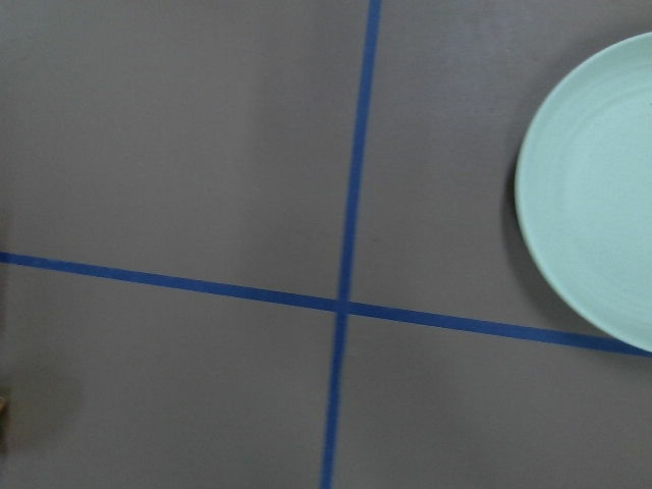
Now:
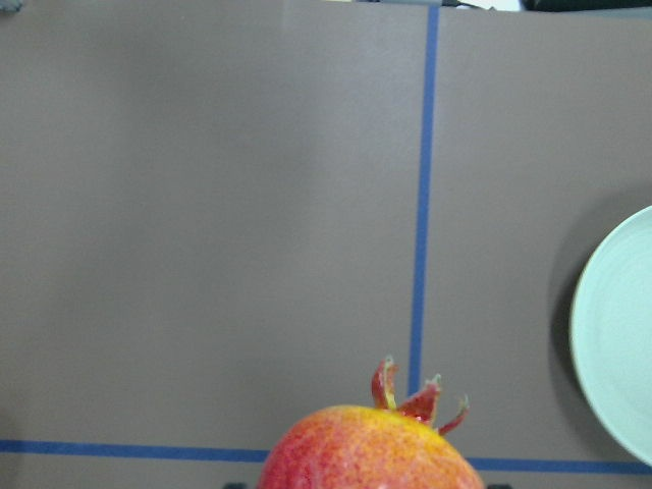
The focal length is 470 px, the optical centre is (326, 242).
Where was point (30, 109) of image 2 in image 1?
out of view
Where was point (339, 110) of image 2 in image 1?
out of view
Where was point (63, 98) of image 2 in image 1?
out of view
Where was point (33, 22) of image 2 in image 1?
out of view
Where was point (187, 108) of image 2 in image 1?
out of view
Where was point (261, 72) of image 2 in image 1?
out of view
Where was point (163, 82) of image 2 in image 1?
out of view
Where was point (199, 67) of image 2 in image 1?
out of view
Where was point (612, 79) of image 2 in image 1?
out of view
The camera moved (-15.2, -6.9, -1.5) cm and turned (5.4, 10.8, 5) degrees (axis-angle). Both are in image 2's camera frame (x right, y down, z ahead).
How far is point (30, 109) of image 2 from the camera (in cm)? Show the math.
Same point in image 1: out of view, so can't triangulate
Depth by eye ≈ 41.1 cm
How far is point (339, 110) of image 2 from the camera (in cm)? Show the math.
Same point in image 1: out of view, so can't triangulate
Depth by eye ≈ 41.6 cm
